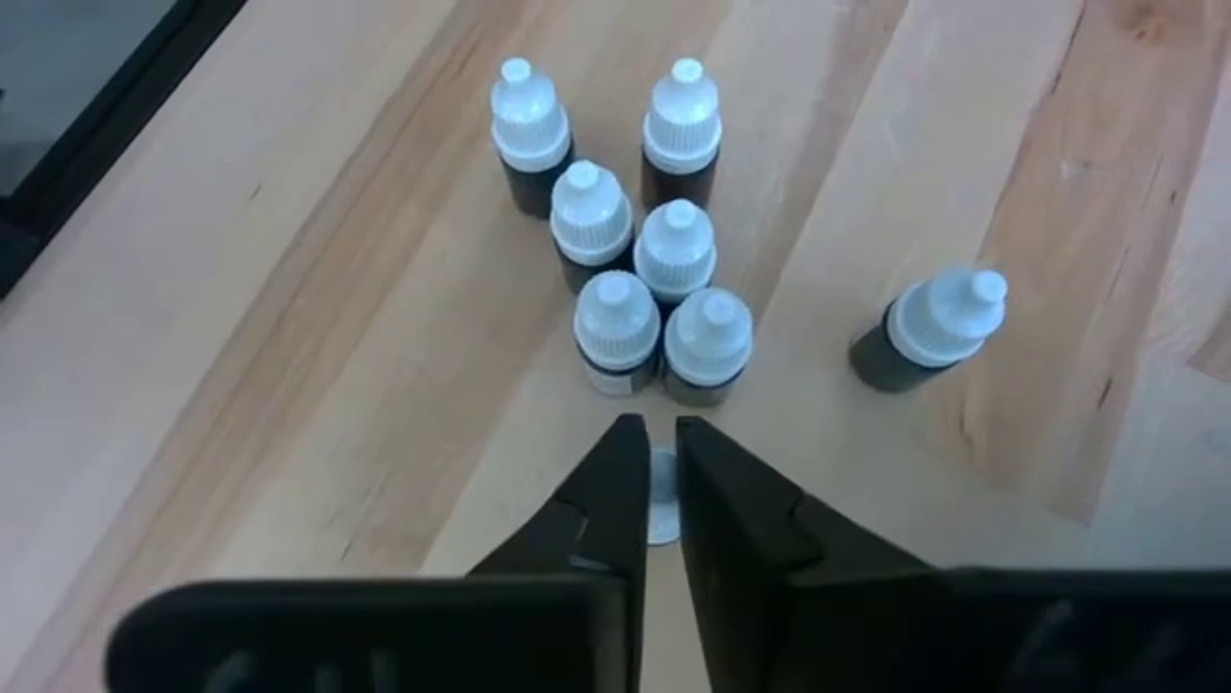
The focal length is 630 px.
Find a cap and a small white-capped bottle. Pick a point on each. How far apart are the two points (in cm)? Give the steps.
Cap: pixel (681, 128), depth ≈ 13.3 cm
Small white-capped bottle: pixel (943, 318), depth ≈ 11.8 cm
Offset across the image ≈ 6.3 cm
Depth offset = 13.3 − 11.8 = 1.5 cm
Straight-line distance = √(offset across the image² + depth offset²) = √(6.3² + 1.5²) = 6.5 cm
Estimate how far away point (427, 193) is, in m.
0.17
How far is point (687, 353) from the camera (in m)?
0.12
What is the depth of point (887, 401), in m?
0.15
